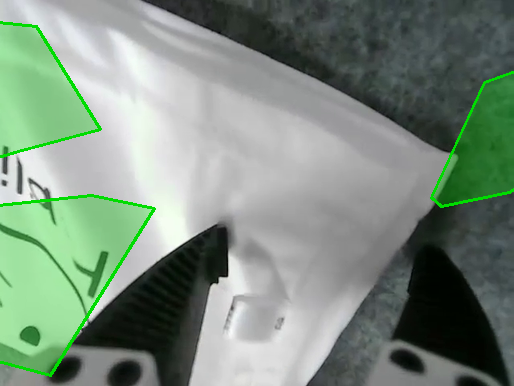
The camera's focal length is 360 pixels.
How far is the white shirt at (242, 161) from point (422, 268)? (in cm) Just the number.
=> 6.3
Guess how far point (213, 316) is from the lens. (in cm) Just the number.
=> 15.2
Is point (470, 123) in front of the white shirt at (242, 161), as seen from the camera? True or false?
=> true
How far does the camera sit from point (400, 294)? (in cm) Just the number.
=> 12.6
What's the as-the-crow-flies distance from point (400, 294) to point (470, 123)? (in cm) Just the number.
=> 6.1
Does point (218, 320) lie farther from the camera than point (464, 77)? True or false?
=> true
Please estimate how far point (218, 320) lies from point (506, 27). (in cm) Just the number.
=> 13.7
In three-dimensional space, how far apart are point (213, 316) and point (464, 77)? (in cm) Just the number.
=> 12.2
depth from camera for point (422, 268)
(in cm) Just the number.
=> 10.3
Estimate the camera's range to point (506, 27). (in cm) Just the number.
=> 8.9
